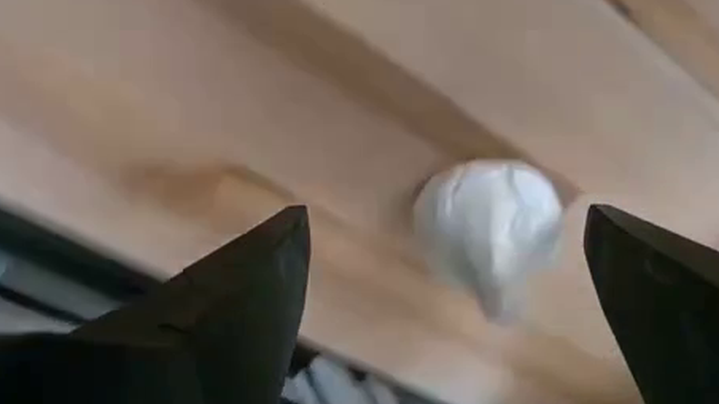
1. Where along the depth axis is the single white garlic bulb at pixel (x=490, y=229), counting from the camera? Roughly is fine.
11 centimeters, roughly.
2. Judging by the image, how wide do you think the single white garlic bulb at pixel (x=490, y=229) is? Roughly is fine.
3 centimeters
